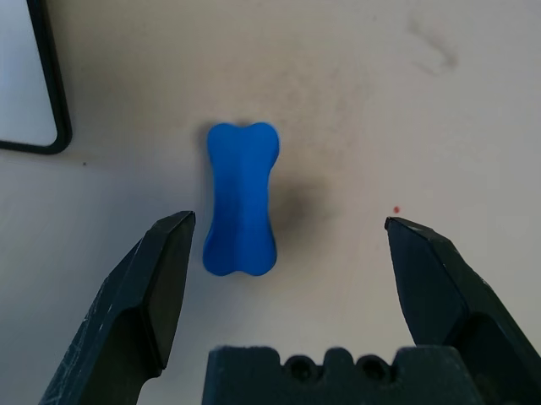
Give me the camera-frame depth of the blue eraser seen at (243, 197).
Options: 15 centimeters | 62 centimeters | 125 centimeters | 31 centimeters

15 centimeters

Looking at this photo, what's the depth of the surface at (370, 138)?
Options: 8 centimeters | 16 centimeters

16 centimeters

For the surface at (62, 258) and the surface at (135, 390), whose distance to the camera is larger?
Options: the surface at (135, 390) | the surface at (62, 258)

the surface at (62, 258)

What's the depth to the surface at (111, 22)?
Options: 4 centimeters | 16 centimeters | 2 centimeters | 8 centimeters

16 centimeters

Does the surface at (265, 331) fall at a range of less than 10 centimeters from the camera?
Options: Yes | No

No

